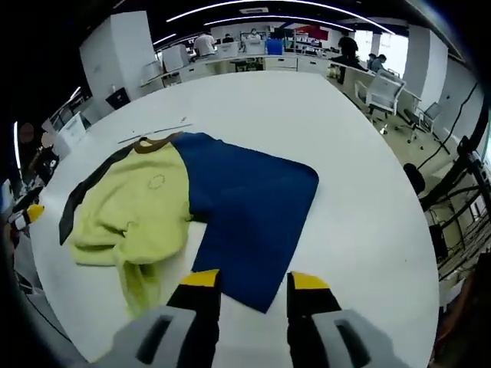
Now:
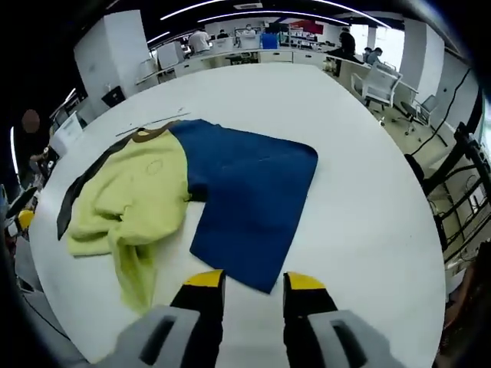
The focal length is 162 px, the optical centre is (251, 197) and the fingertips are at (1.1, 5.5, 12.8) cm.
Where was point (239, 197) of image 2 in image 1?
[240, 220]
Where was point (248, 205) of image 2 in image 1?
[248, 228]
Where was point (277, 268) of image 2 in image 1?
[275, 287]
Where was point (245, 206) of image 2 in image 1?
[245, 230]
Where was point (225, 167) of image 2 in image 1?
[227, 188]
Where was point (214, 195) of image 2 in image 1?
[215, 217]
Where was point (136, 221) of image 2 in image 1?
[140, 240]
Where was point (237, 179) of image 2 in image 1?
[238, 202]
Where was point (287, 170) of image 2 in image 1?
[287, 193]
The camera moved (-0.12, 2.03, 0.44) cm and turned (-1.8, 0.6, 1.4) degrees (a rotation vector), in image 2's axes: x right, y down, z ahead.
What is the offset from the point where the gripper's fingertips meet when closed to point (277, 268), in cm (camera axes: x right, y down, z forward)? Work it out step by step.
Match in image 1: (275, 287)
Lens distortion: too large to triangulate
Depth ≈ 13.0 cm
Right of the camera ≈ 2.3 cm
Down from the camera ≈ 6.2 cm
From the fingertips = (right, down, depth) - fingertips = (2.3, 6.2, 13.0) - (1.1, 5.5, 12.8) = (1.2, 0.7, 0.2) cm
Between the fingers? yes
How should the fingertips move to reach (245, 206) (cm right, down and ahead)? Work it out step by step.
Match in image 1: (245, 230)
Lens distortion: small
With the camera's turn undone = (245, 230) rotated by (1.8, -0.6, -1.4) degrees = (244, 225)
Disparity in y = 225 - 206 = 19 px
Pixels from centre = 225 - 197 = 28 px
Depth = (focal length × move down - pixels from centre × move ahead) / disparity = (162 × 2.03 - 28 × 0.44) / 19 = (328.86 - 12.32) / 19 = 316.54 / 19 = 16.7 cm
Right of the camera = (x - centre x) × depth / focal length = (245 - 251) × 16.7 / 162 = -0.6 cm
Down from the camera = (y - centre y) × depth / focal length = (206 - 197) × 16.7 / 162 = 0.9 cm
From the fingertips = (right, down, depth) - fingertips = (-0.6, 0.9, 16.7) - (1.1, 5.5, 12.8) = (-1.7, -4.6, 3.9) cm
Between the fingers? no
